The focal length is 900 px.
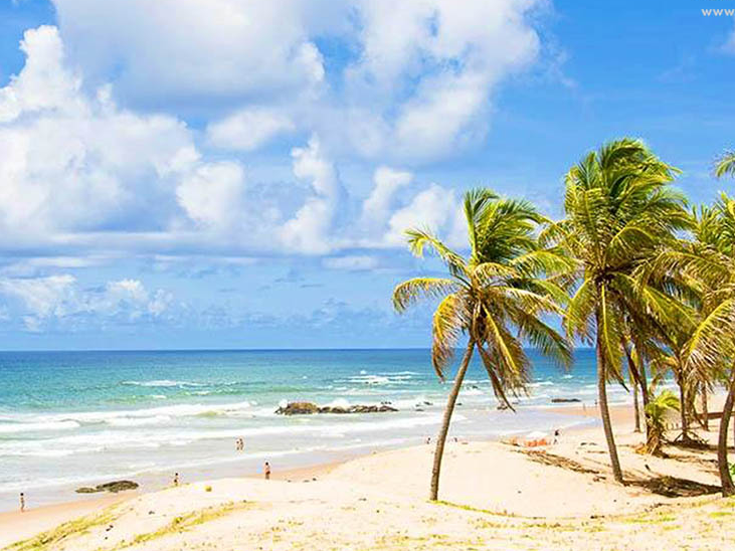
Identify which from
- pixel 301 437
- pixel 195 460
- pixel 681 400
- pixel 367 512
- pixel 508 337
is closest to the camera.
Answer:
pixel 367 512

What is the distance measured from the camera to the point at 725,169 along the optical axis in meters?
26.9

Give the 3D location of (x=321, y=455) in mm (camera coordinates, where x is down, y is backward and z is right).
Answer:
(9603, -47629, -2457)

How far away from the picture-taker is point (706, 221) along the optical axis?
21.5 m

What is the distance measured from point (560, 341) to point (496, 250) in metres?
3.34

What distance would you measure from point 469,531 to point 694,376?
22.1 feet

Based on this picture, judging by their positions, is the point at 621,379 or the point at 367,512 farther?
the point at 621,379

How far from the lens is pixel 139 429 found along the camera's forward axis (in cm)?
6326

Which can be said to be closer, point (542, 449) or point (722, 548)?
point (722, 548)

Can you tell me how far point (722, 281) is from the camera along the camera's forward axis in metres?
19.6

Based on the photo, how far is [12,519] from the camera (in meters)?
30.3

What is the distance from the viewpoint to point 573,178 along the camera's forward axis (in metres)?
25.1

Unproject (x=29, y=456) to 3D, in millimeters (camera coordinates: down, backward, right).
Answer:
(9827, -48496, -18273)

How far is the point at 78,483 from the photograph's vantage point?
39029 millimetres

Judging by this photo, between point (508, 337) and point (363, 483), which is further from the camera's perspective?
point (363, 483)

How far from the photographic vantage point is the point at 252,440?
2191 inches

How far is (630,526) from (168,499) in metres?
10.9

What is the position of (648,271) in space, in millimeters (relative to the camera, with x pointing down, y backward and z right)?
(-81, -22055, 6886)

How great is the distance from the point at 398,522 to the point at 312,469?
975 inches

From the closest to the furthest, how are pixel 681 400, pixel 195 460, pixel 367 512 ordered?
pixel 367 512 → pixel 681 400 → pixel 195 460

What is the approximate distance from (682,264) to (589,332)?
603cm

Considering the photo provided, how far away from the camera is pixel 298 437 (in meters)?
57.8

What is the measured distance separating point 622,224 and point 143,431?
4564 cm
